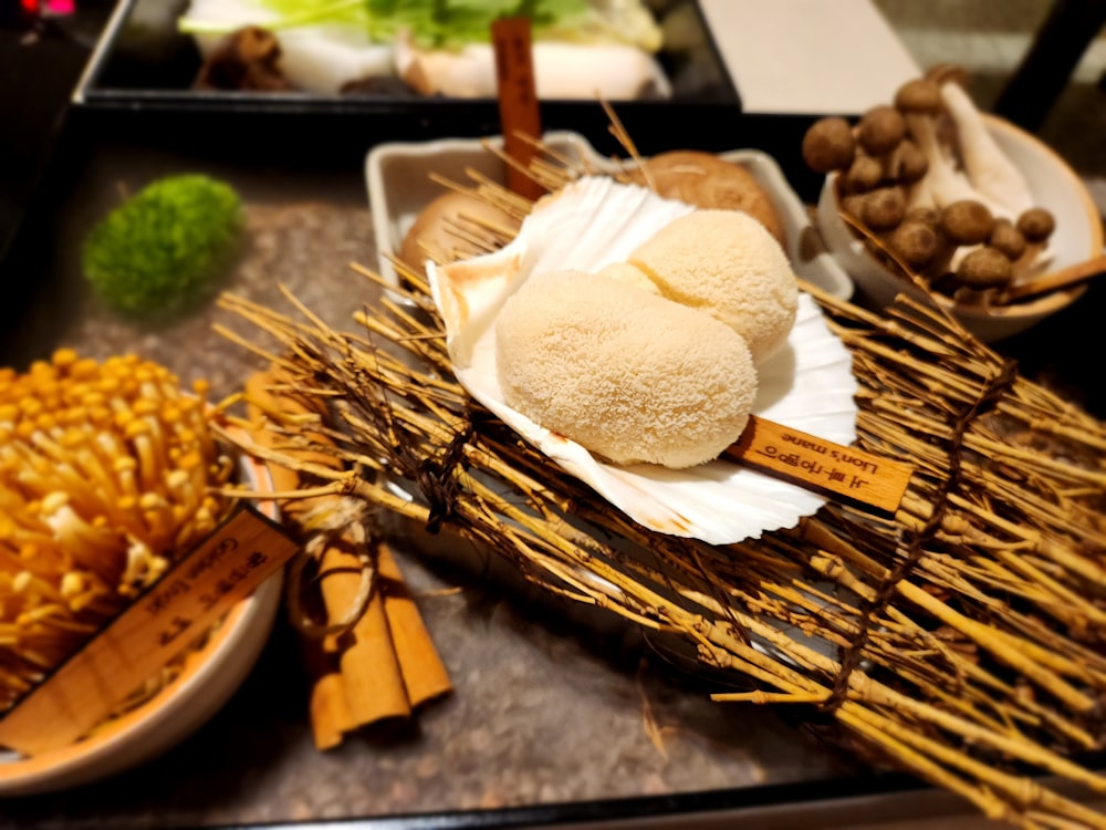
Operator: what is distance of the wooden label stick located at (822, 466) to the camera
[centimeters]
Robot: About 22.9 cm from the camera.
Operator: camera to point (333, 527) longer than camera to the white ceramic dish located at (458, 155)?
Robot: No
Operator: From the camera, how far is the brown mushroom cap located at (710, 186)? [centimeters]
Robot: Estimated at 30.9 cm.
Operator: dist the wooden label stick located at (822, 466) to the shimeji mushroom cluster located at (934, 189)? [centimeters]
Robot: Close to 14.5 cm.
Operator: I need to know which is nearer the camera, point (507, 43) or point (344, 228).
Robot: Point (507, 43) is closer to the camera.
